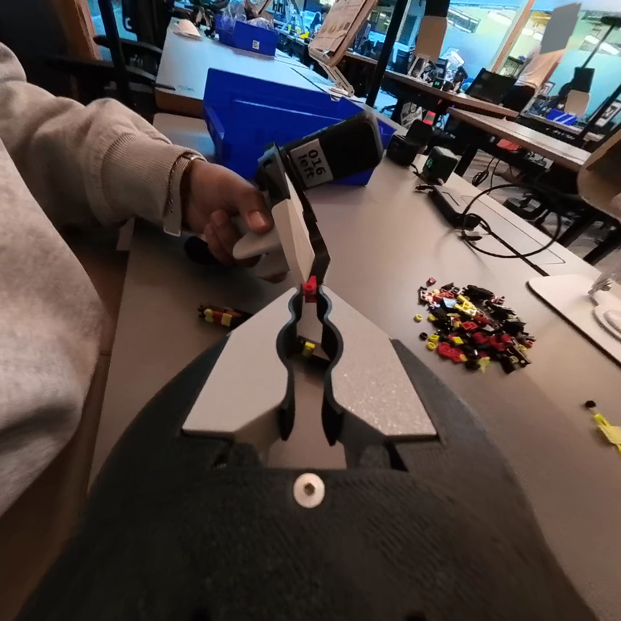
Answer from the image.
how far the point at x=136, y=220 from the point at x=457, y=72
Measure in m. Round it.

Approximately 3.04 meters

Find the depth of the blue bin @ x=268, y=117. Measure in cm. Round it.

Approximately 37 centimeters

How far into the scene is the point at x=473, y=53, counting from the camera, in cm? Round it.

Approximately 499 centimeters

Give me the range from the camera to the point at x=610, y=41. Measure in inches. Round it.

Approximately 158 inches

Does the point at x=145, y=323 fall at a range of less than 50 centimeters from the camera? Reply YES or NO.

YES

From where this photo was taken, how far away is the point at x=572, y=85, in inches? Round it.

Approximately 124 inches

